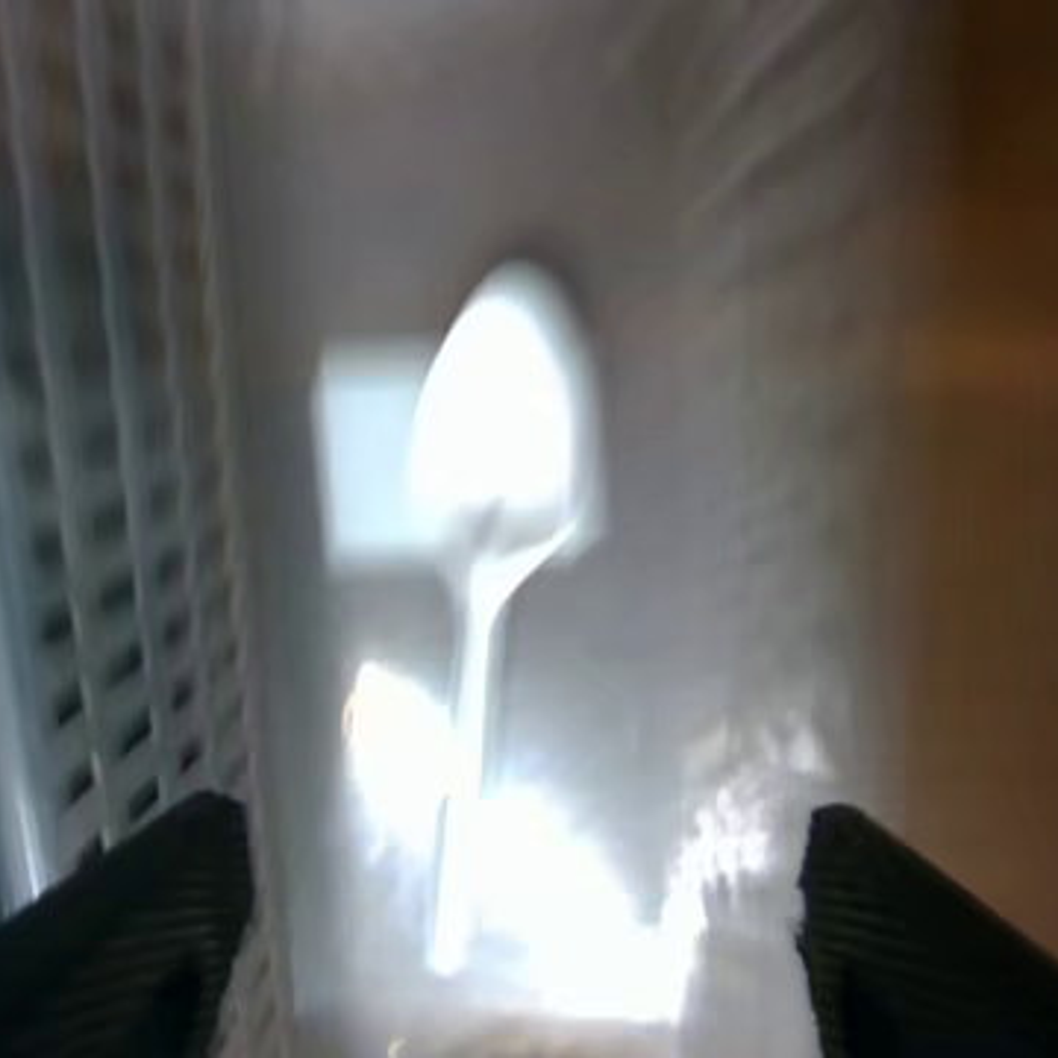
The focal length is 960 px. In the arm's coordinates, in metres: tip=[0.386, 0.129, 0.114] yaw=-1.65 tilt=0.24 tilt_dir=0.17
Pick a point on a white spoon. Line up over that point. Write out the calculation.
White spoon: pixel (506, 480)
Spot straight below the gripper: (555, 570)
Error right in the picture ≈ -0.012 m
Error up in the picture ≈ 0.021 m
Picture right, in the arm's axes = (cos(yaw), sin(yaw)) = (cos(-1.65), sin(-1.65)) = (-0.079, -0.997)
Picture up, in the arm's axes = (-sin(yaw), cos(yaw)) = (0.997, -0.079)
Move = error right × picture right + error up × picture up = -0.012 × (-0.079, -0.997) + 0.021 × (0.997, -0.079) = (0.022, 0.010) m
New position = tip + move = (0.386, 0.129) + (0.022, 0.010) = (0.408, 0.139) m
Length of the move = √(0.022² + 0.010²) = 0.024 m
Lined up before moving (within 0.02 m)? 0.024 ≥ 0.02, so no
